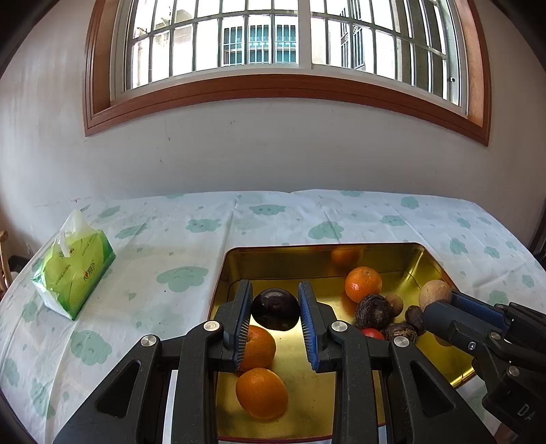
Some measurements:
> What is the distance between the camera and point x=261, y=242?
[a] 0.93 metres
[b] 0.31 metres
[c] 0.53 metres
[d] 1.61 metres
b
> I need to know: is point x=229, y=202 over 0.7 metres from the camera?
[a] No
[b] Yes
a
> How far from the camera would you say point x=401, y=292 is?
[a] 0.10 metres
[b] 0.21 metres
b
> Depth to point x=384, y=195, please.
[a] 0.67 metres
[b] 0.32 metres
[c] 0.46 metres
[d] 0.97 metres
c
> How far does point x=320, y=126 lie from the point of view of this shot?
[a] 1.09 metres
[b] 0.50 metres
b
